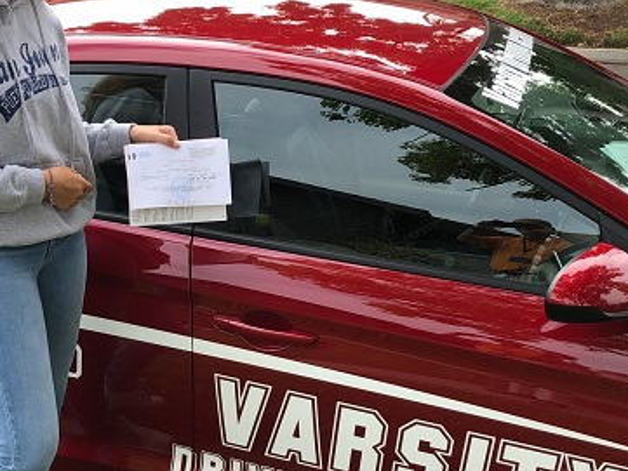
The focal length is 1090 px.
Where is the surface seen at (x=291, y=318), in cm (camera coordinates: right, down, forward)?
(-6, 20, 262)

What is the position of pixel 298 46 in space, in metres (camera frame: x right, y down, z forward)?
(-0.04, -0.50, 2.86)

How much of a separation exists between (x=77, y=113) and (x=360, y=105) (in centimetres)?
70

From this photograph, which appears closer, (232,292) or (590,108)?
(232,292)

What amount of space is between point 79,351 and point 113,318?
0.15 m

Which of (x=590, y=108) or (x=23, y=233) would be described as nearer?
(x=23, y=233)

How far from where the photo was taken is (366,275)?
2.63 meters

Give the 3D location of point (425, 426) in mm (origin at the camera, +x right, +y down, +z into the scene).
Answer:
(257, 447, 2607)

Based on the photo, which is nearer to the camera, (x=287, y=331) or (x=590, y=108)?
(x=287, y=331)

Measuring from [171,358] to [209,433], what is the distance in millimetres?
220

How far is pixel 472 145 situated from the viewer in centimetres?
265

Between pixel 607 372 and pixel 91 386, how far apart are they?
1.27 meters

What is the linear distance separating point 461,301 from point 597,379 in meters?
0.34

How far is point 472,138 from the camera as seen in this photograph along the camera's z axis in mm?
2639

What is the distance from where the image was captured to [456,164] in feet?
8.83

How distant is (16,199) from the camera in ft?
7.47

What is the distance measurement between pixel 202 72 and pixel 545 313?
103cm

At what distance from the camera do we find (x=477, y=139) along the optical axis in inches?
104

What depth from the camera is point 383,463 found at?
2661 millimetres

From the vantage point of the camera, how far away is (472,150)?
2652 mm

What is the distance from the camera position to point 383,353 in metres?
2.58
